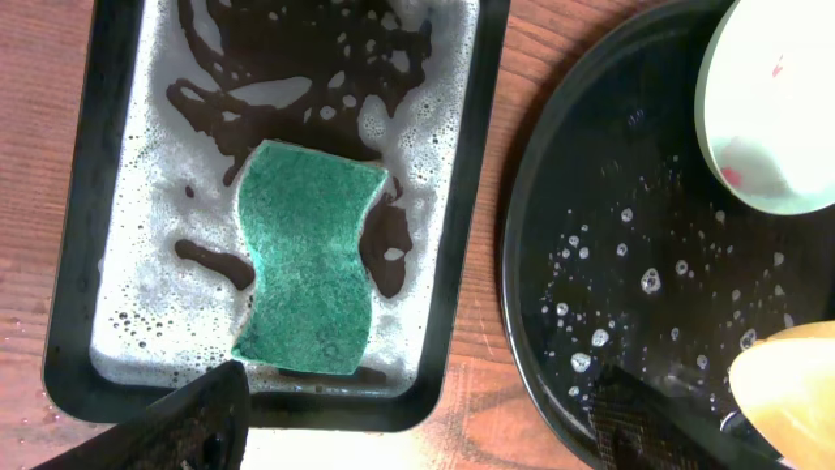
Looking down the gripper's axis, the fingertips are behind the sponge tray at x=459, y=261 by 153 mm.
The gap between the jaw tips and the green sponge at x=309, y=255 is about 140 mm.
The side of the gripper that the sponge tray at x=459, y=261 is on is the right.
